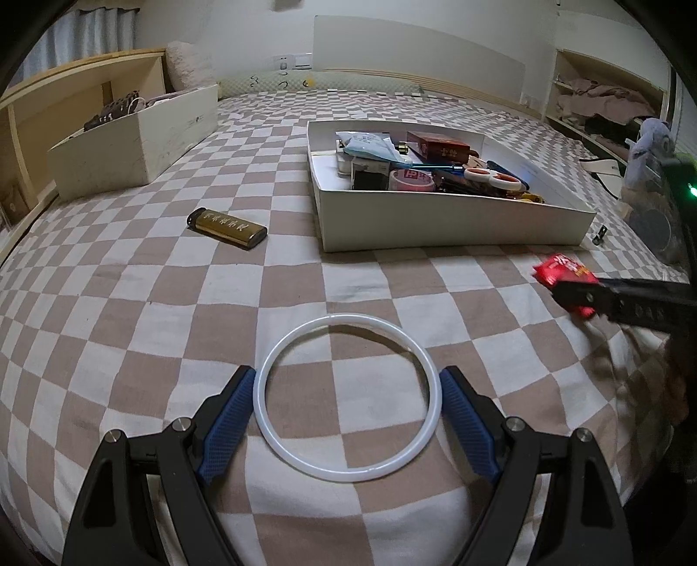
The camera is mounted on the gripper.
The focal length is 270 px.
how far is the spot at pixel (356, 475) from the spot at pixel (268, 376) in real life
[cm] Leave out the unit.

5.9

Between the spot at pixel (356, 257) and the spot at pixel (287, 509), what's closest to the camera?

spot at pixel (287, 509)

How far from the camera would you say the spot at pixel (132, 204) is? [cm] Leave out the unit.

23.3

